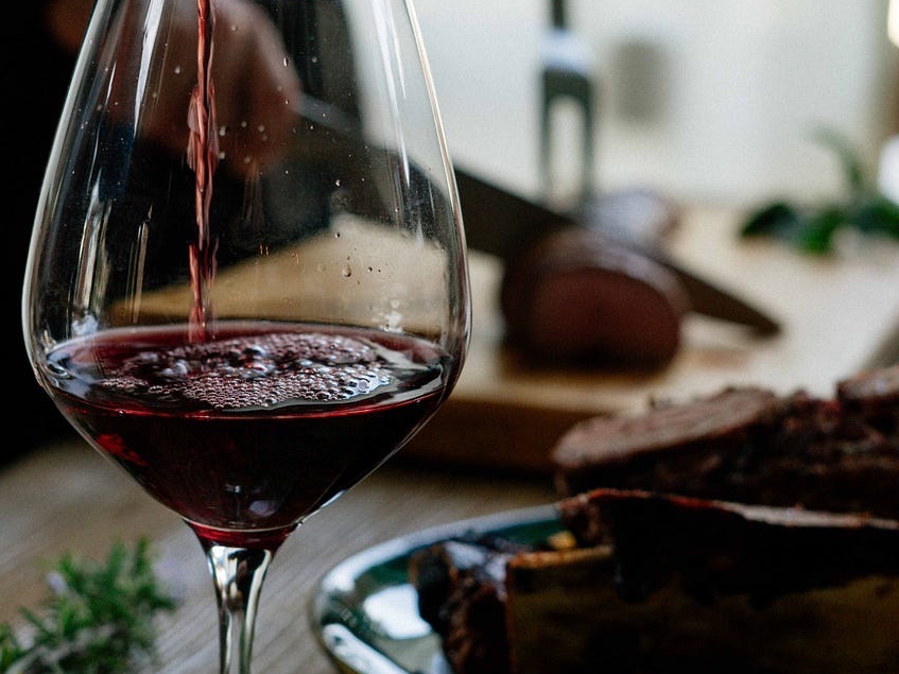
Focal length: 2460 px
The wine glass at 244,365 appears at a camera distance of 551 millimetres.
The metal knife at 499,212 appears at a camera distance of 1027 millimetres.
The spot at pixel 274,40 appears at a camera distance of 533 millimetres.
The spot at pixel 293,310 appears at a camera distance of 554 millimetres.
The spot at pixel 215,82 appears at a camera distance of 539 millimetres.
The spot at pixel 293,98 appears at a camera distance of 538 millimetres.
